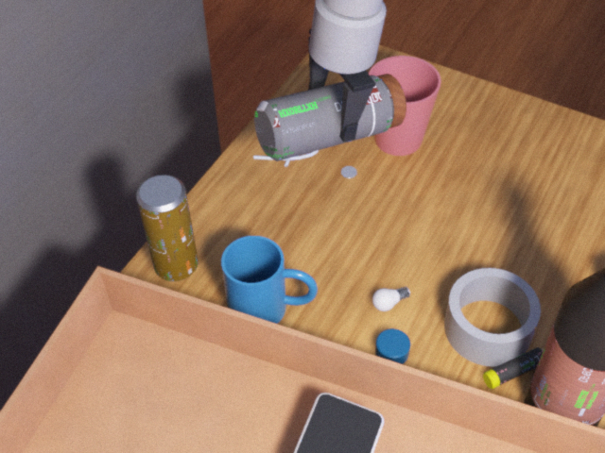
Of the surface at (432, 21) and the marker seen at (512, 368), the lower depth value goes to the marker seen at (512, 368).
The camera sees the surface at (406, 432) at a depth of 88.3cm.
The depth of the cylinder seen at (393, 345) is 92.7cm.
